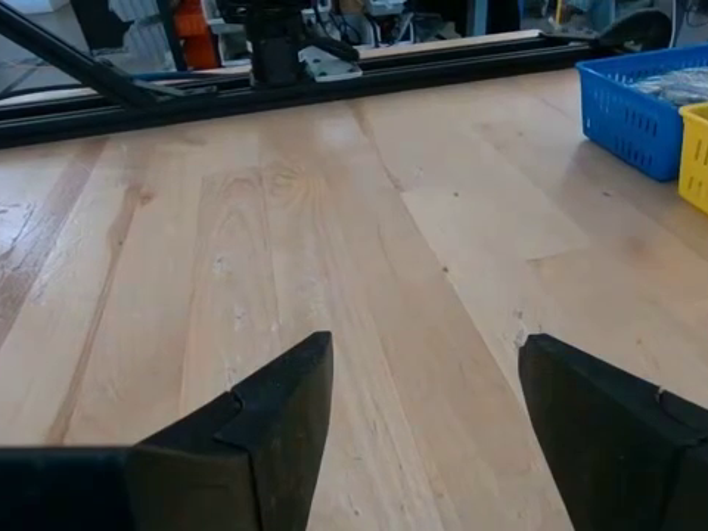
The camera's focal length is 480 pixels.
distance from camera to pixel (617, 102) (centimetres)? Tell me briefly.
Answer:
Measured from the camera, pixel (617, 102) is 33.3 cm away.
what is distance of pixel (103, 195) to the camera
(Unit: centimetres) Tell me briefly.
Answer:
Relative to the camera, pixel (103, 195) sits at a depth of 38.1 cm.
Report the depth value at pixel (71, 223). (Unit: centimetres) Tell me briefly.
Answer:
From the viewpoint of this photo, pixel (71, 223) is 35.0 cm away.
